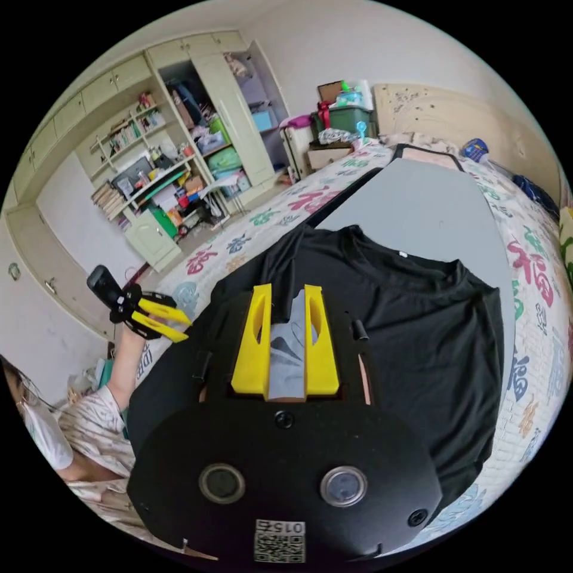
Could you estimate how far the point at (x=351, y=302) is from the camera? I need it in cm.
27 centimeters

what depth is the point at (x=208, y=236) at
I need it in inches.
82 inches

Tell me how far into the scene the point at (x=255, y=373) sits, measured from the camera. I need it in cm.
6 centimeters

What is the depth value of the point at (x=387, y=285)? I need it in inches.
10 inches

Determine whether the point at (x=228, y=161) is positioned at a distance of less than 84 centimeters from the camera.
no

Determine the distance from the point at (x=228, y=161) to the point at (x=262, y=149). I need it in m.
0.59 meters

